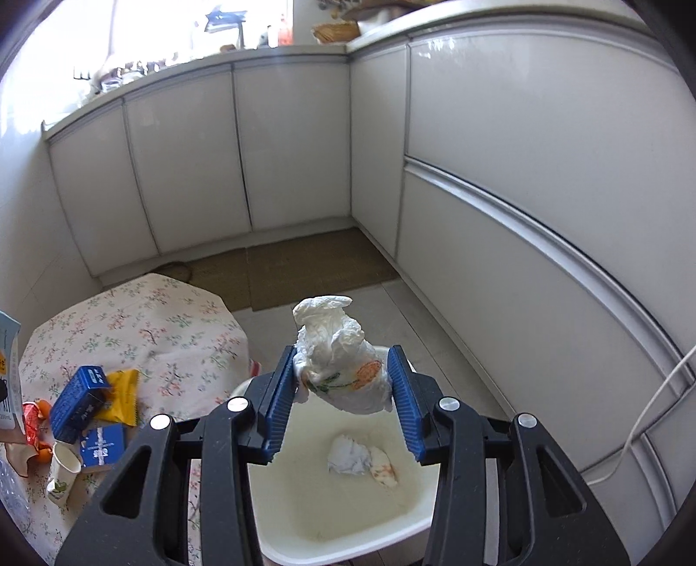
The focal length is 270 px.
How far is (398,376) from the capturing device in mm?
99

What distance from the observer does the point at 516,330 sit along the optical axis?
375 mm

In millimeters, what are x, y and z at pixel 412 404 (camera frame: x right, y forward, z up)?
(23, 78, -37)

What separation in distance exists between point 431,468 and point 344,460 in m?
0.171

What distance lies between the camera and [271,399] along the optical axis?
3.15 inches

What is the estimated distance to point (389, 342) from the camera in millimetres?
662

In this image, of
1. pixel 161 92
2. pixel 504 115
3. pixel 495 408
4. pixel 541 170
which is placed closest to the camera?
pixel 541 170

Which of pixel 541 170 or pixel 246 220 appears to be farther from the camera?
pixel 246 220

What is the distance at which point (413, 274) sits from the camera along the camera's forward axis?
70.1cm

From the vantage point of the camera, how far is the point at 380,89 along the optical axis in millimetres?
587

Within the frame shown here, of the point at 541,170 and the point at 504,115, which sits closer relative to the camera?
the point at 541,170

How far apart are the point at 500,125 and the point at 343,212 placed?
0.793m

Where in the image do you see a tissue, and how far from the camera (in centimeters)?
(336,369), 9.4 centimeters

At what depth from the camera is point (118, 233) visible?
2.482 ft

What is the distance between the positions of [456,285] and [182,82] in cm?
99.7

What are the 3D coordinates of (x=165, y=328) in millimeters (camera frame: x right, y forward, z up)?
(-288, 366, -67)

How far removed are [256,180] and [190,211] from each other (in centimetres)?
26.8

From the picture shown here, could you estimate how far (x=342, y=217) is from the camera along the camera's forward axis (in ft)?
3.540

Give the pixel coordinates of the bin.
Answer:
(348, 540)
